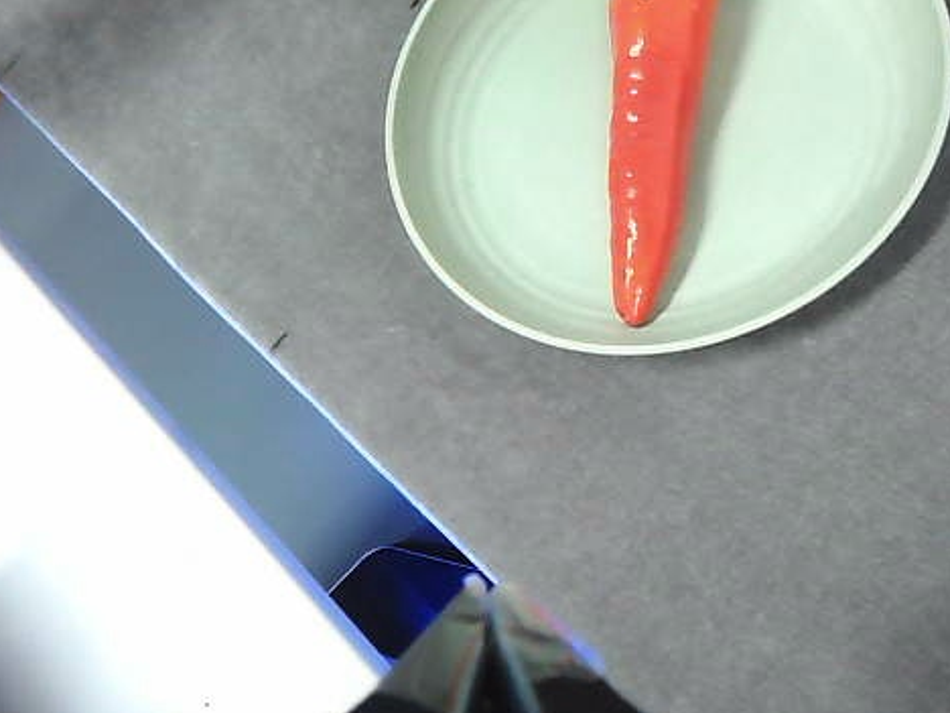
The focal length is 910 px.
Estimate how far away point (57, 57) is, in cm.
43.6
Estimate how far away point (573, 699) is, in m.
0.10
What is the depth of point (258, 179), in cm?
38.9
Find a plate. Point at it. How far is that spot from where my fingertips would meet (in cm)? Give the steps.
Where the fingertips would meet: at (490, 608), depth ≈ 13.4 cm
Plate: at (829, 88), depth ≈ 32.7 cm
Forward = object depth - fingertip depth = 32.7 - 13.4 = 19.3 cm
Right of the fingertips ≈ 12.0 cm
Down from the fingertips ≈ -14.8 cm
Total distance = √(forward² + right² + down²) = √(19.3² + 12.0² + (-14.8)²) = 27.1 cm
